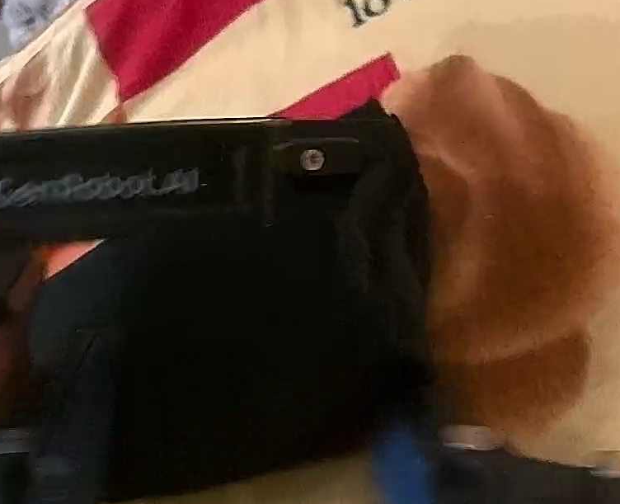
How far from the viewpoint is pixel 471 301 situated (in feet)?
0.406

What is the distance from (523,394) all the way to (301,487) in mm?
58

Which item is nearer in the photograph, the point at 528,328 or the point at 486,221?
the point at 528,328

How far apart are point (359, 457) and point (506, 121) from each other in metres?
0.106

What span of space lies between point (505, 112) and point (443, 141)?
0.023 meters

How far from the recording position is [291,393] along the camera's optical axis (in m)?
0.125

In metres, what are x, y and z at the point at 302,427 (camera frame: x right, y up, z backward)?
(-0.001, -0.044, -0.122)

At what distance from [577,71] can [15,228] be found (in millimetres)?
157

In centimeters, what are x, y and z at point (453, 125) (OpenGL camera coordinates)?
(4.8, 4.0, -16.0)

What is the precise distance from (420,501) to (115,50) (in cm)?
33.4

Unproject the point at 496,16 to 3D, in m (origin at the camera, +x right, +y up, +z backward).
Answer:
(0.075, 0.088, -0.173)

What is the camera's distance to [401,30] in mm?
205

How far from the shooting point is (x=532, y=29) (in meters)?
0.158

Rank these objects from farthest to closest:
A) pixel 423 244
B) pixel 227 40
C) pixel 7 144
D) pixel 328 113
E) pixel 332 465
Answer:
pixel 227 40 → pixel 328 113 → pixel 423 244 → pixel 332 465 → pixel 7 144

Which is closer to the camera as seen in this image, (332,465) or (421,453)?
(421,453)

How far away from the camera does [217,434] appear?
126 mm

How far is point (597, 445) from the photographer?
88 millimetres

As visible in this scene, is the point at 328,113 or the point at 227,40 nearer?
the point at 328,113

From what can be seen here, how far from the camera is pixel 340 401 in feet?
0.404

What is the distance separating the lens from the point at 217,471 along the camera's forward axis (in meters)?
0.127

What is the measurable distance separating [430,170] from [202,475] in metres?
0.112

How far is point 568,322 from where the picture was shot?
0.106m

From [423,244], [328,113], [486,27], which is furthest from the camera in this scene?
[328,113]
